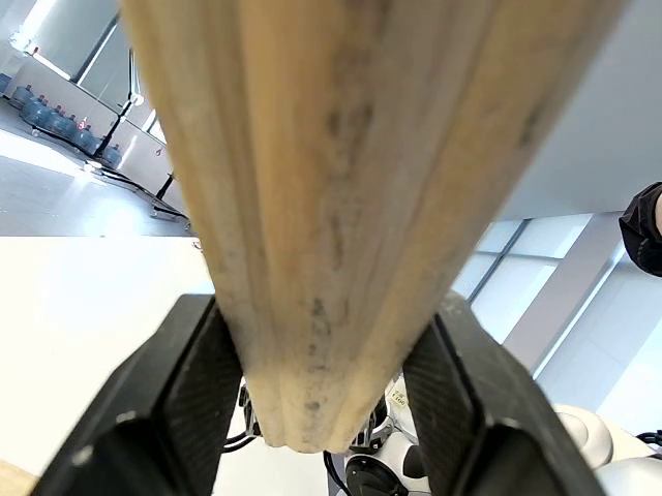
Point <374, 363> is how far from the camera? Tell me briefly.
Point <374, 363> sits about 7.4 cm away.
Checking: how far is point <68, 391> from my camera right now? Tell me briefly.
The depth is 36.9 cm.
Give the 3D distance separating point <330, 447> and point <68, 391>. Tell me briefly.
About 40.3 cm apart.
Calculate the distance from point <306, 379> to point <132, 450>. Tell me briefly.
4.0 cm
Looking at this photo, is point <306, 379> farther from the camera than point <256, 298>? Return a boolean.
True
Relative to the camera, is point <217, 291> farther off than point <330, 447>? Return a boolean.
False
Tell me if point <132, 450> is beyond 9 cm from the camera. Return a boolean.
False
